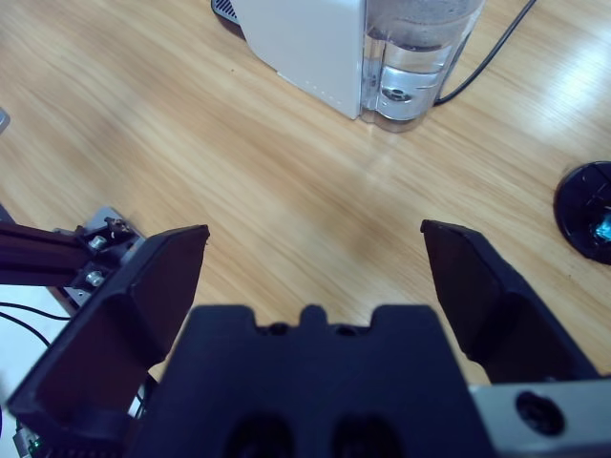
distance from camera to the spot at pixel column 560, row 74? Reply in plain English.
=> The depth is 321 mm.
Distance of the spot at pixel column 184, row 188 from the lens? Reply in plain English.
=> It's about 358 mm away.
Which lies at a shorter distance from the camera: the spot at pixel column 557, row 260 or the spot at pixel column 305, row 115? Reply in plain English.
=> The nearer one is the spot at pixel column 557, row 260.
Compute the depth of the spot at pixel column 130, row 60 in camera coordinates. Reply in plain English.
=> It's 407 mm away.
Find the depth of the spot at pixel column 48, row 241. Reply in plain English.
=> Roughly 270 mm from the viewpoint.
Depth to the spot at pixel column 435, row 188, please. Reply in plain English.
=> Roughly 318 mm.
